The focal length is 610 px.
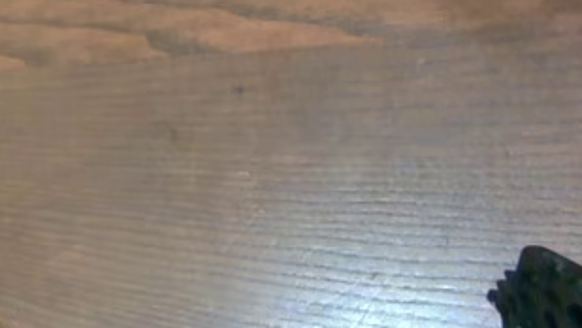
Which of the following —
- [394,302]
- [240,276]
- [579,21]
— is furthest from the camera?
[240,276]

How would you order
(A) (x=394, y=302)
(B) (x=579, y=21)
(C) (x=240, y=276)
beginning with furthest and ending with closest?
(C) (x=240, y=276), (A) (x=394, y=302), (B) (x=579, y=21)

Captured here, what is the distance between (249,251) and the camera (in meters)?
0.263

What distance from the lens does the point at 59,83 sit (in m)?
0.298

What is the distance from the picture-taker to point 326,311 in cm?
25.2

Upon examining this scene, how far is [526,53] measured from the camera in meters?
0.222

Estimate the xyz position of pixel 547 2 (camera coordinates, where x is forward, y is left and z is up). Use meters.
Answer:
(0.219, -0.087, 0.056)

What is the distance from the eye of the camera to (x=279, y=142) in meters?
0.256

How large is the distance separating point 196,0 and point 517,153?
0.472ft

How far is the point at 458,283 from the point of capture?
234 mm

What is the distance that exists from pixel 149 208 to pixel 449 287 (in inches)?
5.16

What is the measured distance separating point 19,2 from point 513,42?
9.50 inches

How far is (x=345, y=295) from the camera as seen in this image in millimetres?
249

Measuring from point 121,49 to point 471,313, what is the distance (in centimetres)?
18.5

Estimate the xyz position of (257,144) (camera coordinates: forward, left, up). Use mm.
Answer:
(260, 15, 9)

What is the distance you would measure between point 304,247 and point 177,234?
59 millimetres

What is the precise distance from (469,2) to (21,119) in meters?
0.225

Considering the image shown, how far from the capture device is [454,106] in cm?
23.1

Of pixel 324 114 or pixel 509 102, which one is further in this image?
pixel 324 114

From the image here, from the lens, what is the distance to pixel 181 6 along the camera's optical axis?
270mm

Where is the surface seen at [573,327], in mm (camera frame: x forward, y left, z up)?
(80, -33, -19)

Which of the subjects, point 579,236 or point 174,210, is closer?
point 579,236

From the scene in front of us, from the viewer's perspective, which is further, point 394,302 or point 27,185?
point 27,185
